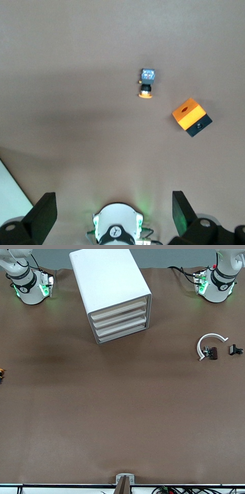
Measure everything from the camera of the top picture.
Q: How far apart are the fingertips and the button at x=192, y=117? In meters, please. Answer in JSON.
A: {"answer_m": 0.409}
